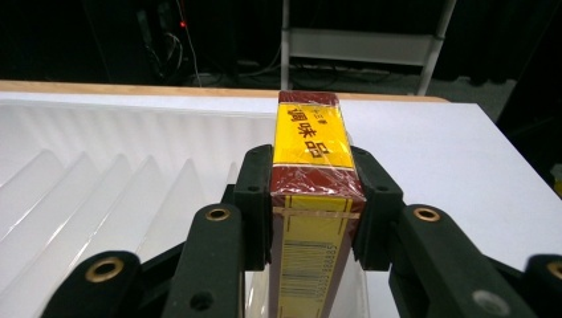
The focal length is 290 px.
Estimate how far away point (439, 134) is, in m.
0.31
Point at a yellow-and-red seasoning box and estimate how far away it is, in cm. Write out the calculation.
Position in the image: (317, 192)
Edges: (272, 204), (363, 205)
Size in the image = sqrt((363 - 272)^2 + (205 - 204)^2) = 91 px
Physical size: about 2.4 cm
Depth = focal length * physical size / size in the image = 290 * 2.4 / 91 = 7.6 cm
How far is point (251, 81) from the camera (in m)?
1.88
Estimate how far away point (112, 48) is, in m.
1.38
